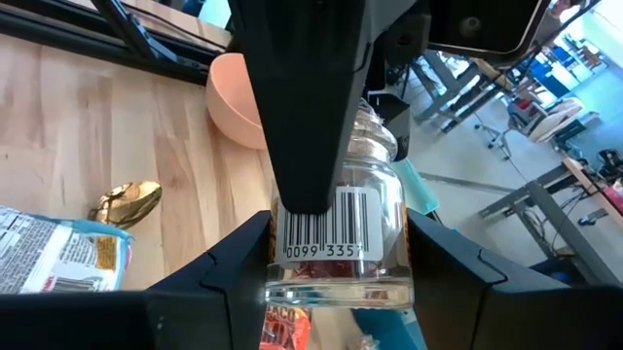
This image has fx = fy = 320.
Q1. Report the depth value at the barcode label located at x=326, y=228.
A1. 0.079 meters

Q2. Which way, and how far, should the hand shift sideways to be centered on the gold wrapper located at x=128, y=203?
A2. 0.177 meters to the left

Q3. Sideways, where's the barcode label located at x=326, y=228 compared to the fingertips?
A3. 0.006 meters to the left

Q4. Robot, how far forward along the gripper's pointing direction is the gold wrapper located at x=128, y=203 from your fingertips?
A4. 0.163 meters

